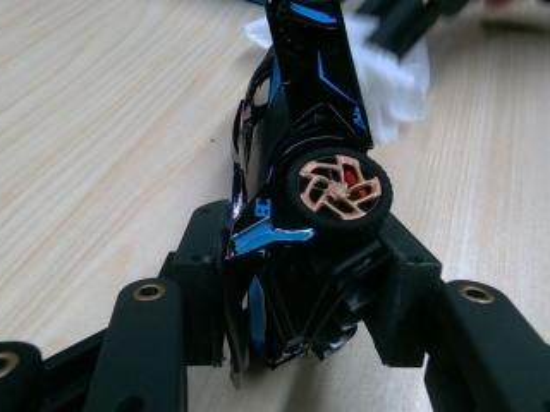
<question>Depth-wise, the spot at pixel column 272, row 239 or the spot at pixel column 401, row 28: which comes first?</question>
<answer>spot at pixel column 272, row 239</answer>
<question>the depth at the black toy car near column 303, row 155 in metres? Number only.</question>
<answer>0.083</answer>
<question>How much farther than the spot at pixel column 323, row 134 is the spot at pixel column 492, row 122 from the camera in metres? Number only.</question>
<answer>0.104</answer>
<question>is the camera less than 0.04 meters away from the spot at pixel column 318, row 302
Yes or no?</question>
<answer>No.</answer>
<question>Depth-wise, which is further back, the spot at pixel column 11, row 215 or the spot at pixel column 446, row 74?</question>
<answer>spot at pixel column 446, row 74</answer>
